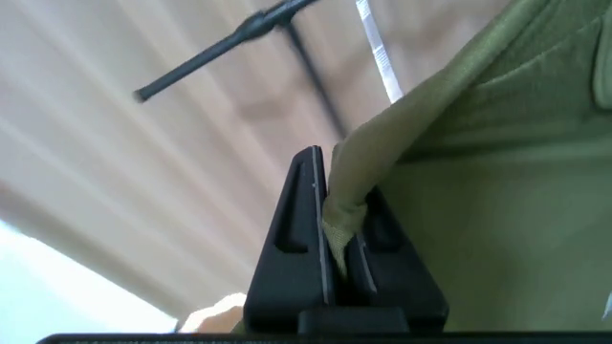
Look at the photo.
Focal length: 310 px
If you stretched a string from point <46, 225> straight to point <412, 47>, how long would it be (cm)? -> approximately 126.0 cm
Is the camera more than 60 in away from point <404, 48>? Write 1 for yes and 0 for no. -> 0
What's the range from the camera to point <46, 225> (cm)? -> approximately 104.8 cm
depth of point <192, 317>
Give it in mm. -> approximately 1478 mm
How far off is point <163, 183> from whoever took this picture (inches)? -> approximately 36.4 in
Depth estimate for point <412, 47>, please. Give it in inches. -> approximately 26.5 in
